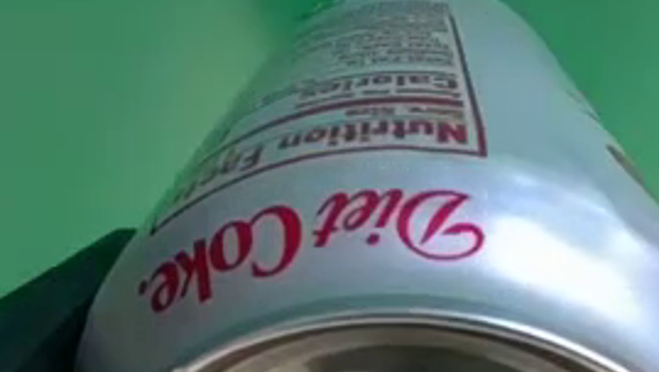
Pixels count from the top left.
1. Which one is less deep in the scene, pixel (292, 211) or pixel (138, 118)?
Pixel (292, 211)
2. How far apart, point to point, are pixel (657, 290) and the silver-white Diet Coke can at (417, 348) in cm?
2.5cm
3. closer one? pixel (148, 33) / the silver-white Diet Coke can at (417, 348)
The silver-white Diet Coke can at (417, 348)
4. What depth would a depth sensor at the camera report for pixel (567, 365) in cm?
7.4cm
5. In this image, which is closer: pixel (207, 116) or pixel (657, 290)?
Pixel (657, 290)
